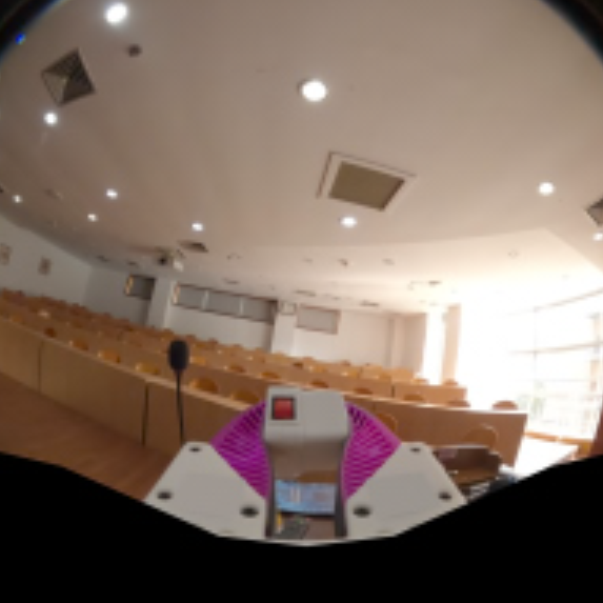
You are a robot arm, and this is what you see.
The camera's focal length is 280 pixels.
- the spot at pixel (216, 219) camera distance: 2.6 m
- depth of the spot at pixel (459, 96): 0.8 m
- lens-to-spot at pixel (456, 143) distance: 1.1 m
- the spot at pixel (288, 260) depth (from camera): 3.7 m
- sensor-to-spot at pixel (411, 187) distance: 1.6 m
